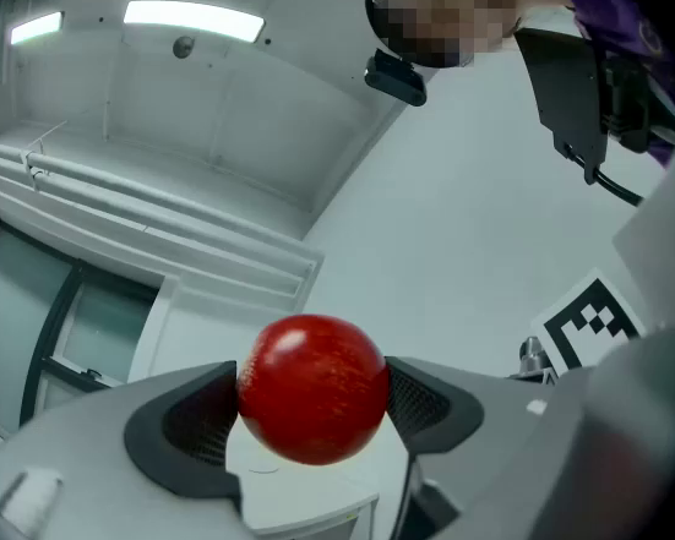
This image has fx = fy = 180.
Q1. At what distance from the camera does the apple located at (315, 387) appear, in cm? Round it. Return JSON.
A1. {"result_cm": 6}

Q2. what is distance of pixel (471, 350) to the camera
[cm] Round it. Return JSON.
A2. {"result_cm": 38}

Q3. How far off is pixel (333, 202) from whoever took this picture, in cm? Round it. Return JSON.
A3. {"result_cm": 174}

